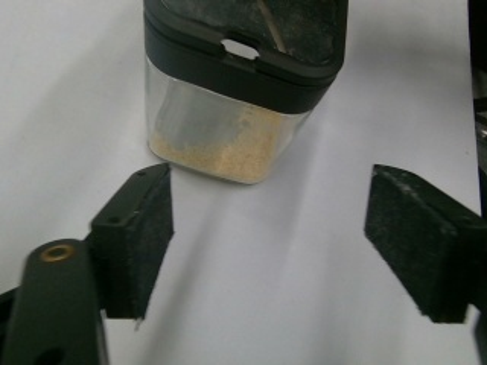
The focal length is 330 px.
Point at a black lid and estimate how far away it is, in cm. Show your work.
Pixel: (292, 29)
Edge pixels: (148, 57), (343, 57)
Span in the image = 343 - 148 = 195 px
Physical span ≈ 7.2 cm
Distance from the camera = focal length · physical span / span in the image = 330 · 7.2 / 195 = 12.2 cm
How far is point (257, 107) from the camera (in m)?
0.124
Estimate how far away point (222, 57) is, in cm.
11.2
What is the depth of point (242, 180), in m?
0.177
